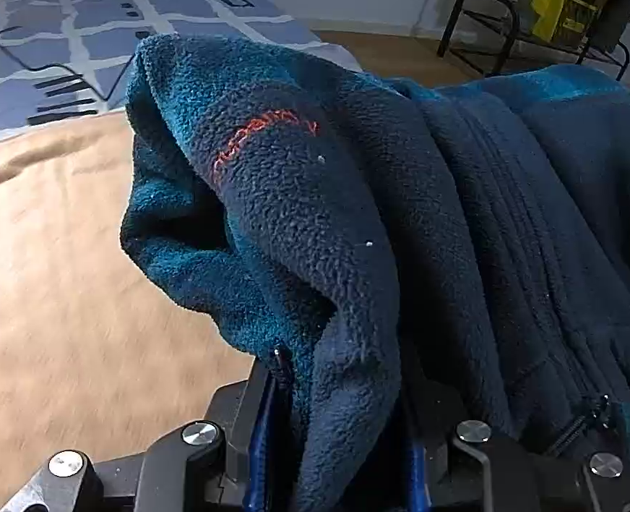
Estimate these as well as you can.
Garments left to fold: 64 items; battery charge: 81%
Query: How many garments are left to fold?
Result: There are 64 items left to fold.
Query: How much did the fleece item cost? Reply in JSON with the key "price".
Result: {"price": "can't tell from the photo"}
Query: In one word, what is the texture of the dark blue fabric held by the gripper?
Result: Fuzzy
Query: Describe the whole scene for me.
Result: A black gripper is holding up part of a dark blue and teal fleece item with a zipper and a small curved line of orange-red stitching. Beneath it is a tan surface, with a blue and white patterned cloth behind it. In the background there is a brown floor, a pale wall and a black metal frame with something yellow on it.
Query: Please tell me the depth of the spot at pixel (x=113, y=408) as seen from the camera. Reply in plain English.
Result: The range from the camera to the spot at pixel (x=113, y=408) is 0.229 metres.
